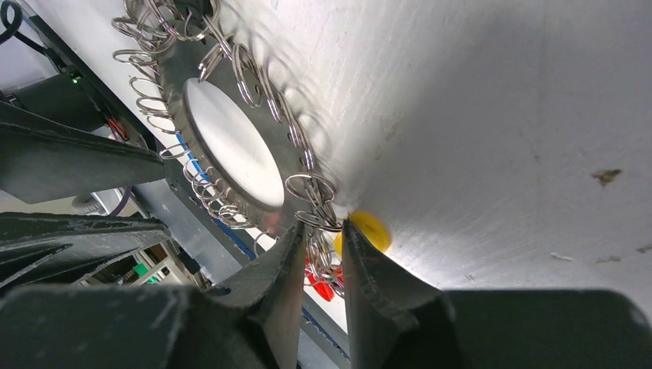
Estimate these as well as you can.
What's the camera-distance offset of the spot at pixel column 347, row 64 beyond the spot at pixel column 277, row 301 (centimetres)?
around 3.0 centimeters
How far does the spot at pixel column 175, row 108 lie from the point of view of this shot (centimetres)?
around 20.6 centimeters
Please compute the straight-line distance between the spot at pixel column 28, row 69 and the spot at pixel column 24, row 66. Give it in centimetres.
around 0.5 centimeters
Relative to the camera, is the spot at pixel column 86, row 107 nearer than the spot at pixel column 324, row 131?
no
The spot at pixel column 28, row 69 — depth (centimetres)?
around 38.6 centimeters
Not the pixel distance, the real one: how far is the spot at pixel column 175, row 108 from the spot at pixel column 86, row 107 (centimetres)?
around 22.2 centimeters
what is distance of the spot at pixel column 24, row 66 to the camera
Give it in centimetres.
around 38.1 centimeters
